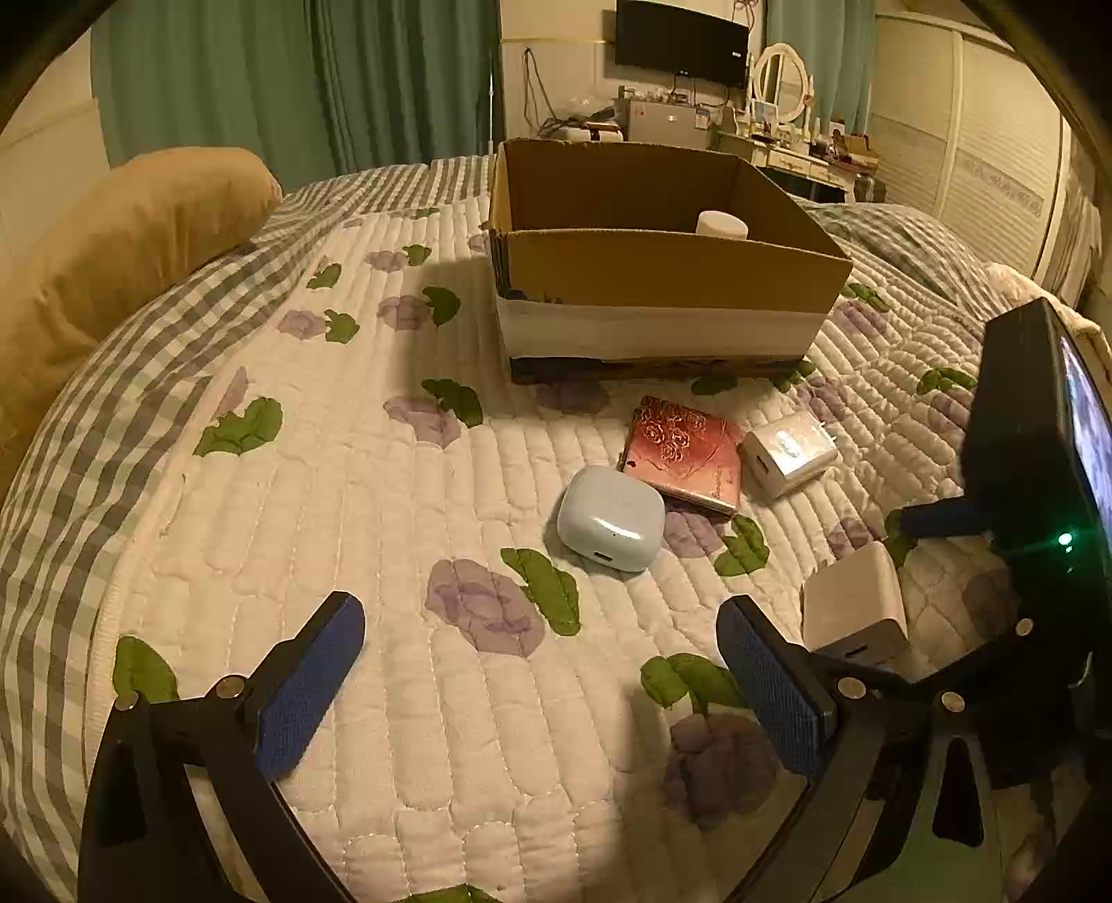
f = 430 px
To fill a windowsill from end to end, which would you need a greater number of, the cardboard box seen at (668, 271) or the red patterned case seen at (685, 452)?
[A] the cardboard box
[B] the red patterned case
B
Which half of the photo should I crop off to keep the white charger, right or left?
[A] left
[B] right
A
